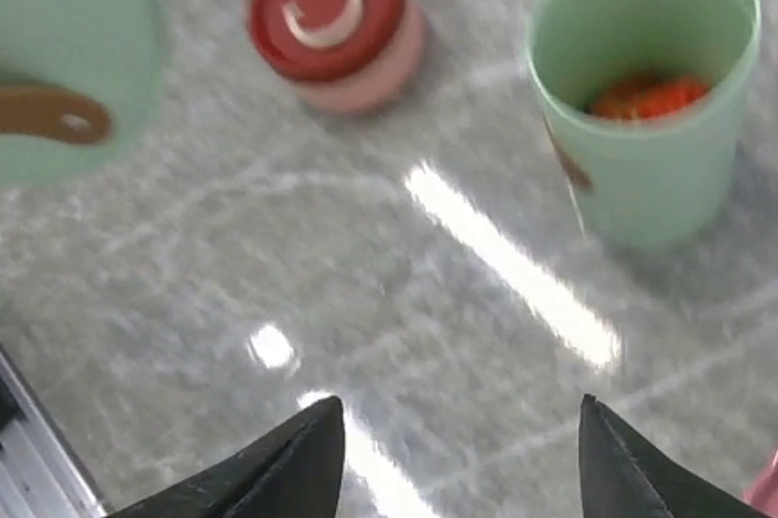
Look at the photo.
side shift to align with the lid seen at (327, 4): 105 millimetres to the left
forward reach from the gripper tips to the lid seen at (327, 4): 400 millimetres
